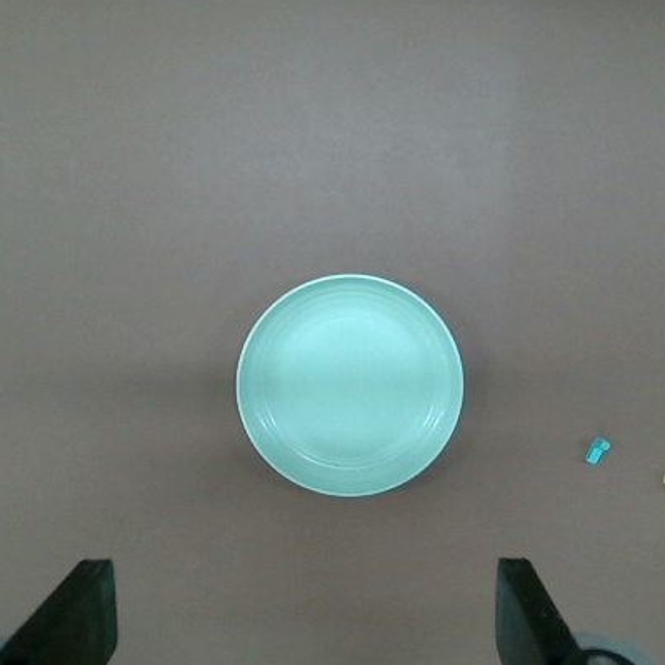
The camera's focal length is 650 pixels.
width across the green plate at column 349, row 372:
7.8 inches
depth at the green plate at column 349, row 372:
23.1 inches
